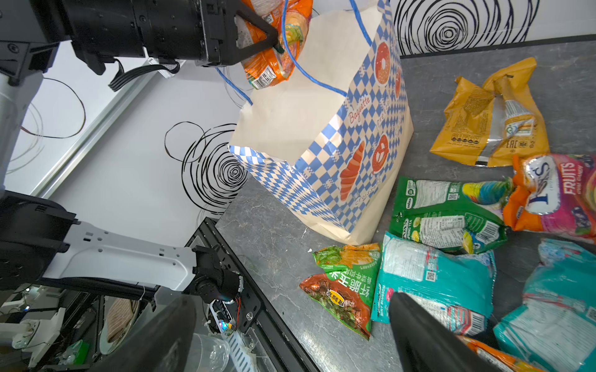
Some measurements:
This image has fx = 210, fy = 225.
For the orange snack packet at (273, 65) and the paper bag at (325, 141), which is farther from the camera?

The orange snack packet.

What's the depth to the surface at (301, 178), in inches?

9.3 inches.

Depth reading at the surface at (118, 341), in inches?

25.5 inches.

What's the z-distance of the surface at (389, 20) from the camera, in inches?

10.2 inches.

